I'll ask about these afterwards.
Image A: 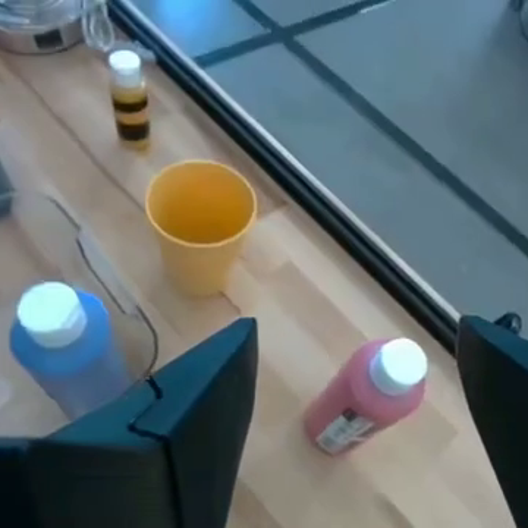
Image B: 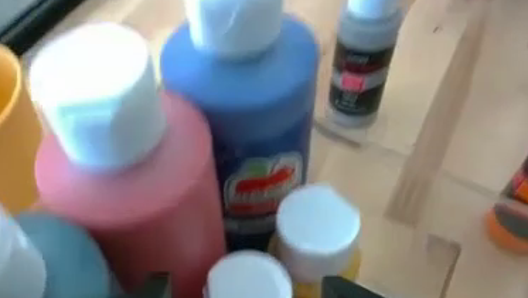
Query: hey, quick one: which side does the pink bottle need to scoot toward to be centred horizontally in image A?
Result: left
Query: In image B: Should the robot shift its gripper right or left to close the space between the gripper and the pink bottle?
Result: left
